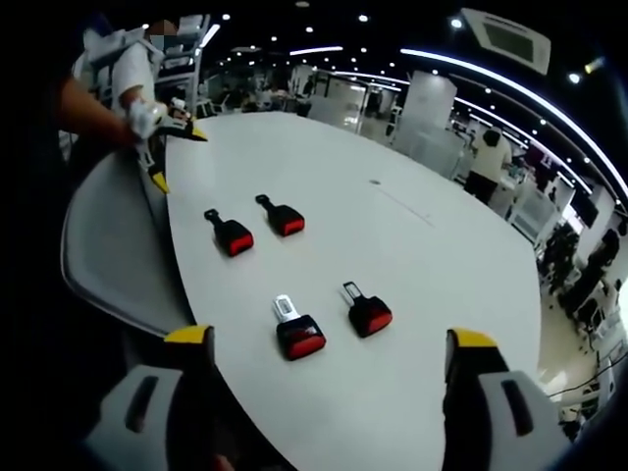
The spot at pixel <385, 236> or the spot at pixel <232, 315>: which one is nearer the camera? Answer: The spot at pixel <232, 315>.
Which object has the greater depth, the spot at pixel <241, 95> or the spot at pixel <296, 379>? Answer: The spot at pixel <241, 95>.
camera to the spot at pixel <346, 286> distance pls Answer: About 31.1 centimetres.
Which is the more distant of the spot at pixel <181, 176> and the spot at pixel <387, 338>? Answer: The spot at pixel <181, 176>.
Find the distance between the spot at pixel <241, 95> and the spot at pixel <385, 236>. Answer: About 523.4 centimetres.
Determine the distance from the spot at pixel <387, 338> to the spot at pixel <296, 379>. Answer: About 13.7 centimetres.
